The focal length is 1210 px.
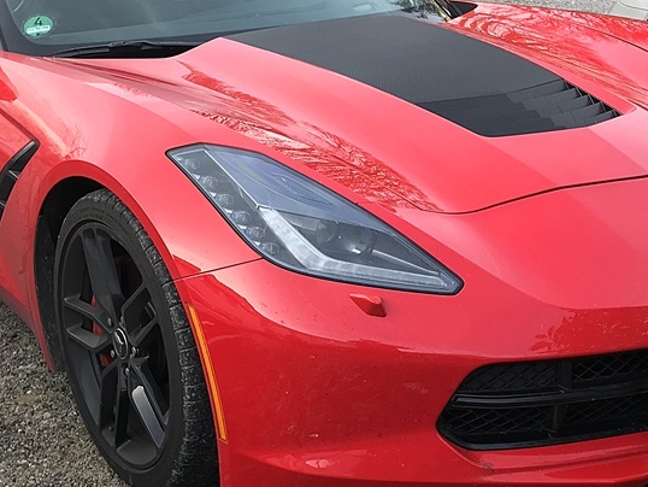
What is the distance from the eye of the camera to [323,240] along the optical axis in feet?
8.08

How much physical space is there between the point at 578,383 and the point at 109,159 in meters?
1.15

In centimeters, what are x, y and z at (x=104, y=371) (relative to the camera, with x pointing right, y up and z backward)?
(-54, -31, -294)

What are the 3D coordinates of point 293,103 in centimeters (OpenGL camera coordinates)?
(-8, 34, -295)

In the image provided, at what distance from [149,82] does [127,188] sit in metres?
0.48

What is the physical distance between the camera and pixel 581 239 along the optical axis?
2491 millimetres

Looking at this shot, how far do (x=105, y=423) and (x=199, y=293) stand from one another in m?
0.65

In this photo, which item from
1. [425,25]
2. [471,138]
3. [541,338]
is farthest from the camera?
[425,25]

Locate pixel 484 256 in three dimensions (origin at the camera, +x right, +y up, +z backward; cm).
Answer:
(32, -3, -243)

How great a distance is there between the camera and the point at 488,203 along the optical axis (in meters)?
2.56

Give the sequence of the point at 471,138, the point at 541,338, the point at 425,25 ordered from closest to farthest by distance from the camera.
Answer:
the point at 541,338 < the point at 471,138 < the point at 425,25

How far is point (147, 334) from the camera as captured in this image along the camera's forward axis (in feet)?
8.95

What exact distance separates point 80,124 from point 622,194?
128 cm

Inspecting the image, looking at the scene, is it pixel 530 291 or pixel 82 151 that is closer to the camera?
pixel 530 291

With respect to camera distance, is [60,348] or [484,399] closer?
[484,399]

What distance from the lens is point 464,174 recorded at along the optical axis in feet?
8.69

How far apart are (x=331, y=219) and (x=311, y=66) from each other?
2.61 ft

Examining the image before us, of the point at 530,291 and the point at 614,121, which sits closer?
the point at 530,291

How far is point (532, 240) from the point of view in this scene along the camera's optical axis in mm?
2471

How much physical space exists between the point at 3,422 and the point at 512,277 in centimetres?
165

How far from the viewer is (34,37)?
344cm

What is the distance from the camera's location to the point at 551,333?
2.34m

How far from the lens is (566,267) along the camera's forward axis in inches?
95.5
